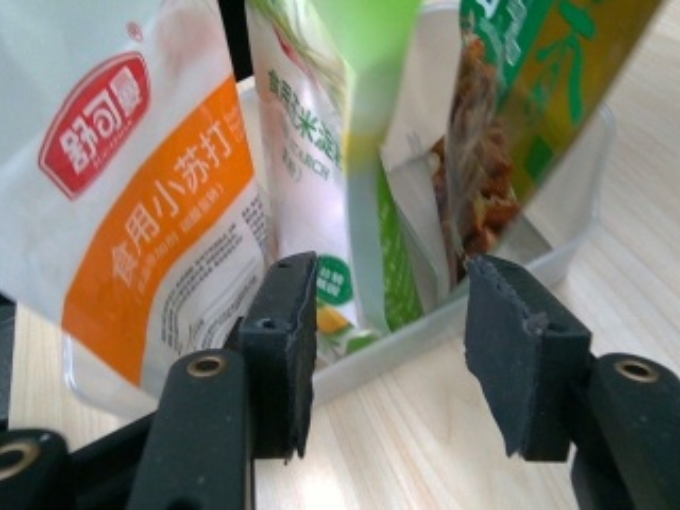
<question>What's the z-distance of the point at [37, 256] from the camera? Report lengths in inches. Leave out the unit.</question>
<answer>4.1</answer>
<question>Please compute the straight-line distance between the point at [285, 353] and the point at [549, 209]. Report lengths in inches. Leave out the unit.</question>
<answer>8.7</answer>
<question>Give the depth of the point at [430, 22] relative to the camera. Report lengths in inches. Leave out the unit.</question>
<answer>9.9</answer>
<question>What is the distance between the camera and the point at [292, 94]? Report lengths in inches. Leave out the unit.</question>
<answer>7.3</answer>
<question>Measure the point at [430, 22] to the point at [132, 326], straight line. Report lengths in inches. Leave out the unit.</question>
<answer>8.5</answer>
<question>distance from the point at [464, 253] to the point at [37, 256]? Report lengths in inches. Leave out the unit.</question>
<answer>6.3</answer>
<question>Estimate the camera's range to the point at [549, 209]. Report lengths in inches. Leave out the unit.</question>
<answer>9.8</answer>
